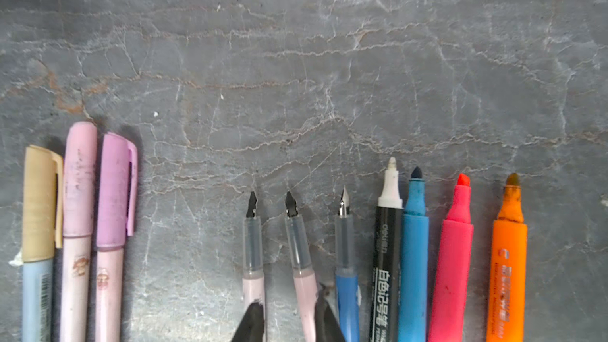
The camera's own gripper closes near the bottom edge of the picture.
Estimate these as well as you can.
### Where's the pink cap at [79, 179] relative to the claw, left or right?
Left

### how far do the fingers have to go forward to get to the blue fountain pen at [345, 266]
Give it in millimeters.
47 mm

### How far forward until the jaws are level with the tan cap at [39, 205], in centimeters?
5.6 cm

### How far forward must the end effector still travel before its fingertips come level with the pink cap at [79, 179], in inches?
2.5 in

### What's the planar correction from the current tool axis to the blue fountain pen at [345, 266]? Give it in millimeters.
Right 33 mm and down 23 mm

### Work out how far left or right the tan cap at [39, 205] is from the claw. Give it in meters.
Left 0.132 m

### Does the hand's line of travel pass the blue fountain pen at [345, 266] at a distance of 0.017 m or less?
Nope

